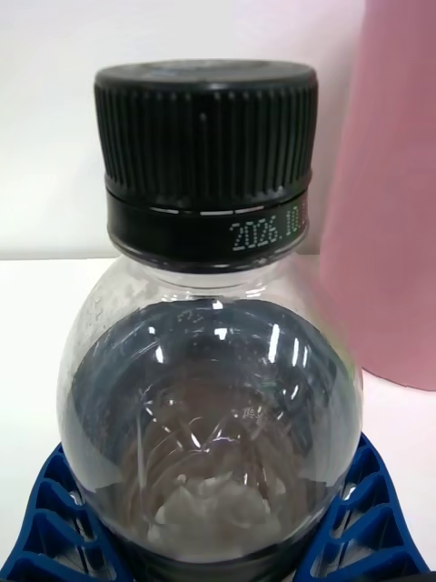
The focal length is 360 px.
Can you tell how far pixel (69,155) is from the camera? 12.1 inches
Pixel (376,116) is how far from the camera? 7.0 inches
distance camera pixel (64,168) 12.4 inches
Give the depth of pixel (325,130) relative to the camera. 11.5 inches
